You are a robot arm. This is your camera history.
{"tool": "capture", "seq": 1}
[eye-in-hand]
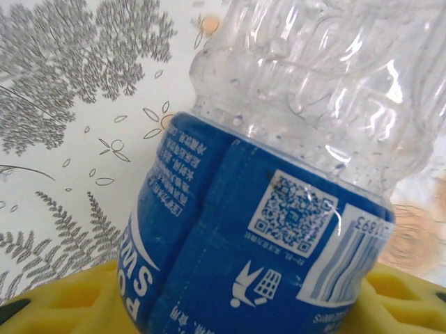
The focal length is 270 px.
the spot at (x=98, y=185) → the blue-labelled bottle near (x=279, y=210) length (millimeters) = 125
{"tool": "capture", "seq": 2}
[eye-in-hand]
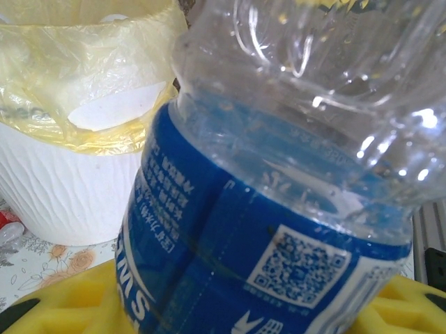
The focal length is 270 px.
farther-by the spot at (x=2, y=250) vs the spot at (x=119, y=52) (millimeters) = 152
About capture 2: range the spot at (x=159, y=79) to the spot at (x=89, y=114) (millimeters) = 69
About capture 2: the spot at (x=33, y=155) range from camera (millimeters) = 256
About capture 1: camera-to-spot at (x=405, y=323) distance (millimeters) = 57
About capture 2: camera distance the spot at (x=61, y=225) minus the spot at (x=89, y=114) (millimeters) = 106
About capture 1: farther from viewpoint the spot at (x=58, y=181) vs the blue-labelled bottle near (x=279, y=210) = spot at (x=58, y=181)
